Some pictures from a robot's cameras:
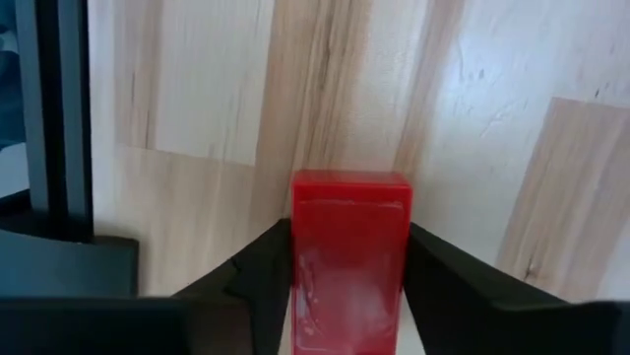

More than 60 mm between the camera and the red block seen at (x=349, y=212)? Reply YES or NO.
YES.
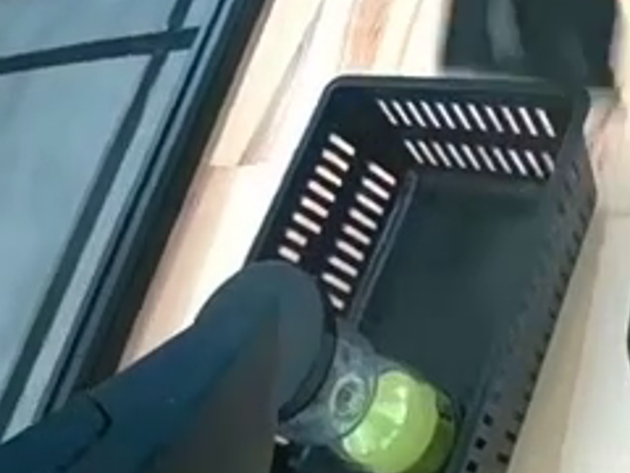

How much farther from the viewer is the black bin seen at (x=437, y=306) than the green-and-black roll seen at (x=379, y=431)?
52 mm, approximately.
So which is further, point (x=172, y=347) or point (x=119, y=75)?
That's point (x=119, y=75).
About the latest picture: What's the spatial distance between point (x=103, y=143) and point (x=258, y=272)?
I get 2088 mm.
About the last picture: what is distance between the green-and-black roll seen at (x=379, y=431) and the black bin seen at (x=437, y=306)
Somewhere around 67 mm.
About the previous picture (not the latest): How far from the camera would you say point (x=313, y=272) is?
89 mm or so.
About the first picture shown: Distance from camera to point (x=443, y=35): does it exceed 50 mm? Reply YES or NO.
YES.
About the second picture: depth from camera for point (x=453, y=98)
The depth is 294 mm.
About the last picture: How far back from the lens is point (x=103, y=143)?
Its depth is about 2240 mm.
